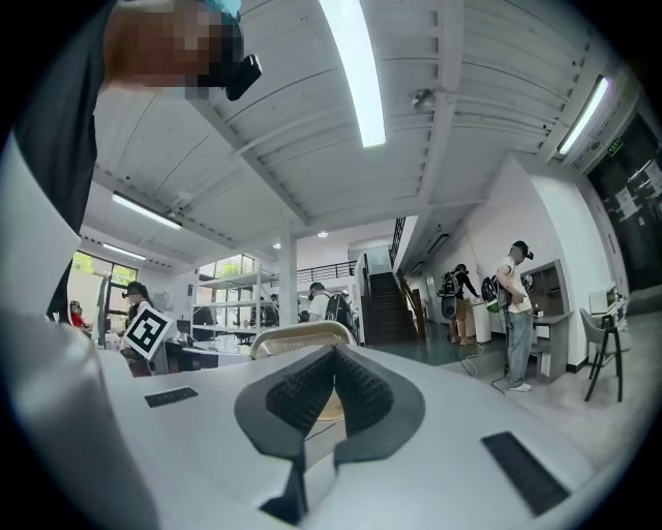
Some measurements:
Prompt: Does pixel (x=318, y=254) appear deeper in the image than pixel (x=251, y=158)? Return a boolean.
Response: true

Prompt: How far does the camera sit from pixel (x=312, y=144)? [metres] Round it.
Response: 1.5

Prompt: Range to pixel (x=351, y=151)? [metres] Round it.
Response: 1.7

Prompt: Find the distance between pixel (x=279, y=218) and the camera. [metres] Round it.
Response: 2.9

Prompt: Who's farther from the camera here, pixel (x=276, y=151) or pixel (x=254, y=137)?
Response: pixel (x=276, y=151)

